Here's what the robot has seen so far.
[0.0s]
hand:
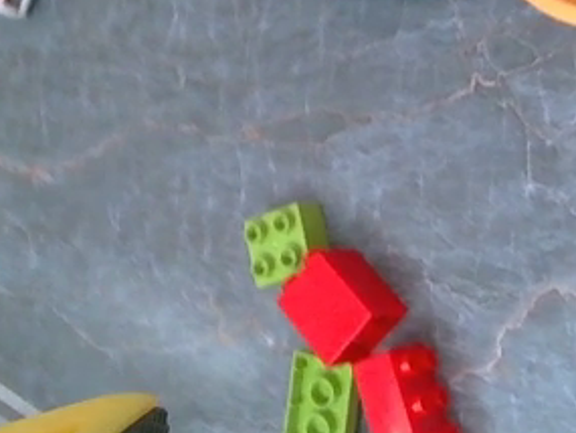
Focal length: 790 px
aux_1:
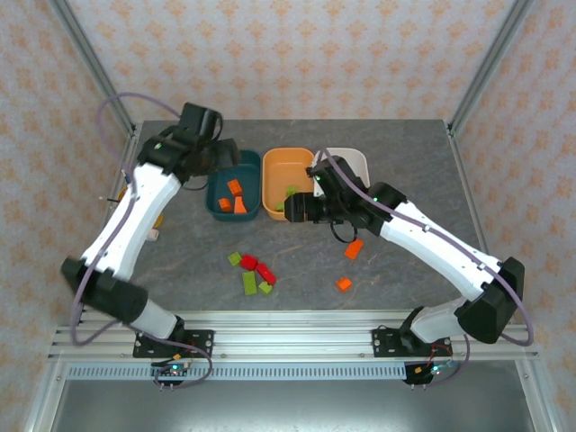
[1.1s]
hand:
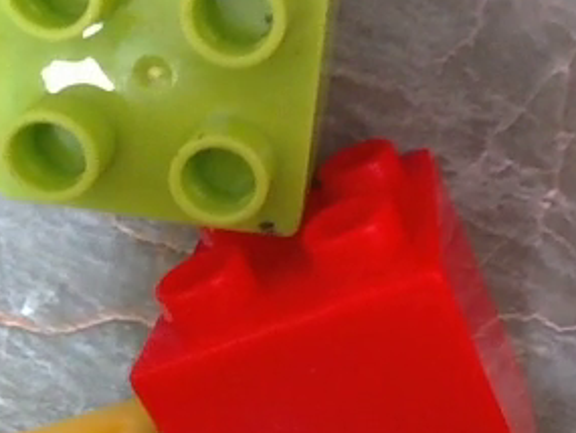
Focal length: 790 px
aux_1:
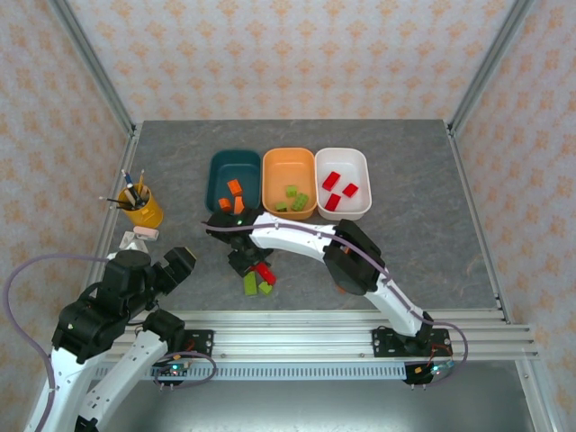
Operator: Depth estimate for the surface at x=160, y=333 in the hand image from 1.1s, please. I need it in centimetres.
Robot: 8.4cm
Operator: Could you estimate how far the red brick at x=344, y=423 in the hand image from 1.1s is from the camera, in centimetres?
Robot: 7.8cm
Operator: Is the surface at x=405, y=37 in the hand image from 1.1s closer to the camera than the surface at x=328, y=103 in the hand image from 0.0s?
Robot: Yes
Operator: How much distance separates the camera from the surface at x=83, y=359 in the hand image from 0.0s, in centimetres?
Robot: 46.7cm
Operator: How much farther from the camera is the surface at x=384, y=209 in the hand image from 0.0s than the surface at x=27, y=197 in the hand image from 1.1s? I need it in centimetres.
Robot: 27.4cm
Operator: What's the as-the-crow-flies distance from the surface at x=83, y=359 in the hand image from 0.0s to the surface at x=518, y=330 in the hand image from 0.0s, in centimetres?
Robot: 25.3cm
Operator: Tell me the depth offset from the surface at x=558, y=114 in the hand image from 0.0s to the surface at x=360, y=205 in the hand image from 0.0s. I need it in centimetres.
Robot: 5.5cm
